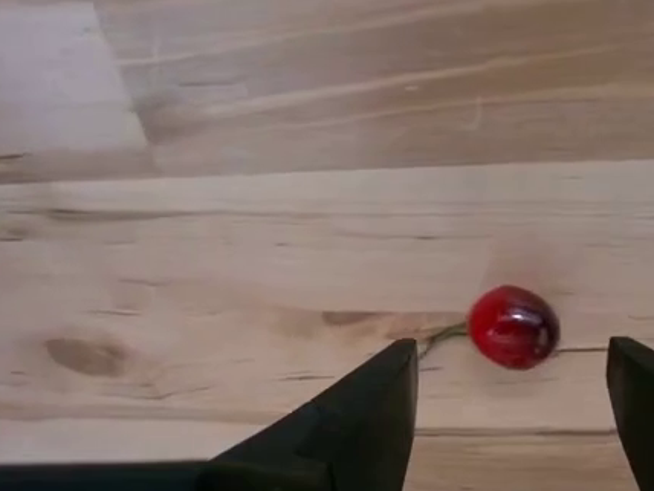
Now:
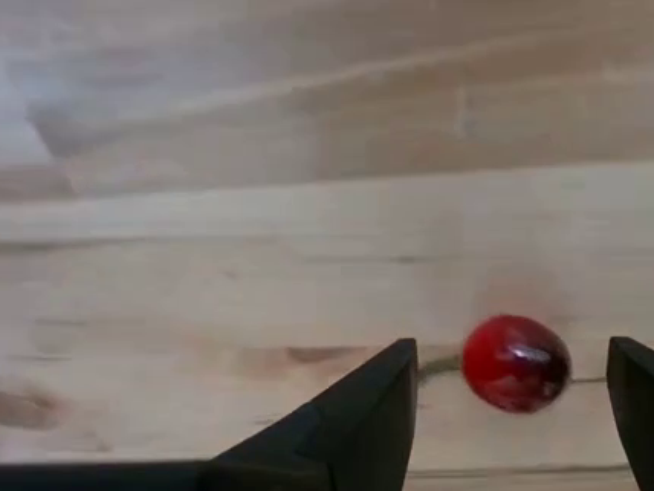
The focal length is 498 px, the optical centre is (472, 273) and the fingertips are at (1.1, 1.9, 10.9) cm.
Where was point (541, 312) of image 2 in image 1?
[538, 286]
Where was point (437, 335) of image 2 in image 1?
[450, 304]
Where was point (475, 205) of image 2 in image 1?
[486, 192]
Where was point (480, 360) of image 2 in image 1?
[484, 321]
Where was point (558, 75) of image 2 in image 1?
[558, 87]
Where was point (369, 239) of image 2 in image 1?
[397, 219]
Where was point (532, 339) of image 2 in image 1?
[528, 305]
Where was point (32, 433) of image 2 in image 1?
[102, 380]
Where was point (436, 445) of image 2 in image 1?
[444, 404]
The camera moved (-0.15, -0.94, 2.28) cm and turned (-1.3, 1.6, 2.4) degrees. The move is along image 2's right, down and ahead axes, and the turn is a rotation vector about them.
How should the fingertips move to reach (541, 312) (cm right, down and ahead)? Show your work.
Match in image 1: (538, 286)
Lens distortion: small
With the camera's turn undone = (538, 286) rotated by (1.3, -1.6, -2.4) degrees = (524, 272)
Parallax in y = 272 - 312 = -40 px
Pixels from centre = 272 - 273 = -1 px
Depth = (focal length * move down - pixels from centre * move ahead) / parallax = (498 * (-0.94) - (-1) * 2.28) / (-40) = (-468.12 - (-2.28)) / (-40) = -465.84 / (-40) = 11.6 cm
Right of the camera = (x - centre x) * depth / focal length = (541 - 472) * 11.6 / 498 = 1.6 cm
Down from the camera = (y - centre y) * depth / focal length = (312 - 273) * 11.6 / 498 = 0.9 cm
Offset = (right, down, depth) - fingertips = (1.6, 0.9, 11.6) - (1.1, 1.9, 10.9) = (0.5, -1.0, 0.7) cm
If I closed now, would that point be between the fingertips? maybe
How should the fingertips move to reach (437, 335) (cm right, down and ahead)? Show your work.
Match in image 1: (450, 304)
Lens distortion: small
With the camera's turn undone = (450, 304) rotated by (1.3, -1.6, -2.4) degrees = (437, 294)
Parallax in y = 294 - 335 = -41 px
Pixels from centre = 294 - 273 = 21 px
Depth = (focal length * move down - pixels from centre * move ahead) / parallax = (498 * (-0.94) - 21 * 2.28) / (-41) = (-468.12 - 47.88) / (-41) = -516 / (-41) = 12.6 cm
Right of the camera = (x - centre x) * depth / focal length = (437 - 472) * 12.6 / 498 = -0.9 cm
Down from the camera = (y - centre y) * depth / focal length = (335 - 273) * 12.6 / 498 = 1.6 cm
Offset = (right, down, depth) - fingertips = (-0.9, 1.6, 12.6) - (1.1, 1.9, 10.9) = (-2.0, -0.3, 1.7) cm
If I closed now, would that point be between the fingertips? no
